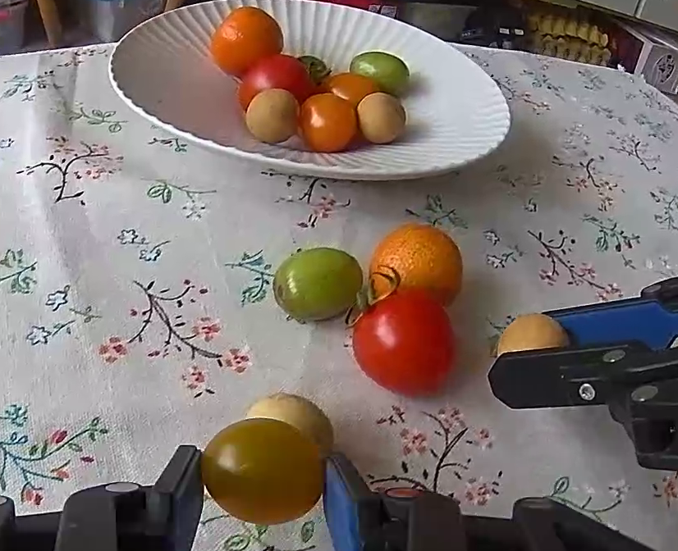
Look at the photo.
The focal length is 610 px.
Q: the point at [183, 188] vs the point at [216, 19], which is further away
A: point at [216, 19]
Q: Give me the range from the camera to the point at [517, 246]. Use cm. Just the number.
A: 29.1
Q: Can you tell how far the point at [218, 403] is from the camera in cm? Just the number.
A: 19.5
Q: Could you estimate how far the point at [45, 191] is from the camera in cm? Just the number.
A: 25.2
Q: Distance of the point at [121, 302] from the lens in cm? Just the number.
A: 21.8
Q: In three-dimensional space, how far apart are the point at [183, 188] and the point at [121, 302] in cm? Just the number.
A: 7.3
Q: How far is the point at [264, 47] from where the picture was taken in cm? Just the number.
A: 31.1
